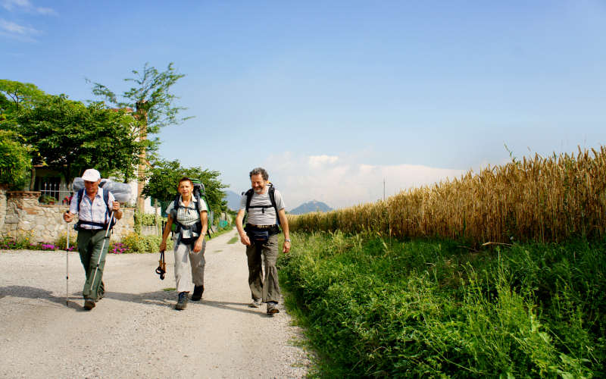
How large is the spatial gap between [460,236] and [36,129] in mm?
20308

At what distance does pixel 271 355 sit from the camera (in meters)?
3.80

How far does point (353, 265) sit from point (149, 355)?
375 cm

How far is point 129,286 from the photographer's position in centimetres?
757

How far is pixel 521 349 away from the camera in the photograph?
245 cm

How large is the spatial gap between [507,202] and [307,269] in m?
3.92

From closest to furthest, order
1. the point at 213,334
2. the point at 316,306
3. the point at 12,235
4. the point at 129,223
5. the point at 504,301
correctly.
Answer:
1. the point at 504,301
2. the point at 213,334
3. the point at 316,306
4. the point at 12,235
5. the point at 129,223

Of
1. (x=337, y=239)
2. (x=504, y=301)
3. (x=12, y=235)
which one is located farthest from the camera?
(x=12, y=235)

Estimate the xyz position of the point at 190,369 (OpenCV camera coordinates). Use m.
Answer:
(-1.08, 1.73, 3.38)

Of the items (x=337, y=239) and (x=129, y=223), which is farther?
(x=129, y=223)

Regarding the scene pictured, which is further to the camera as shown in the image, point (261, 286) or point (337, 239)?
point (337, 239)

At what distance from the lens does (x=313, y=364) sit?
11.7ft

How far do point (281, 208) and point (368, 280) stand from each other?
1849 millimetres

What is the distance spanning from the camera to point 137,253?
1548 cm

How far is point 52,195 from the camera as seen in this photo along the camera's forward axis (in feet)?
82.6

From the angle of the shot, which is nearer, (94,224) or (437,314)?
(437,314)

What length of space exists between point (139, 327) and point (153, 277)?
464 centimetres

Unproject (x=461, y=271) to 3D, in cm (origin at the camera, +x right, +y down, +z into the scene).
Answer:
(206, 107, 457)

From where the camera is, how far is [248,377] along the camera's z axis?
3266mm

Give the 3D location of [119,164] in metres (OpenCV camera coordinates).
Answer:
(-9.43, -1.30, 18.03)

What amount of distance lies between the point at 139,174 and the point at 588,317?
28435 mm

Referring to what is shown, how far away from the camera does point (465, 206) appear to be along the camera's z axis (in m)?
6.25

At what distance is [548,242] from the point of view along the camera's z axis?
4.48 metres
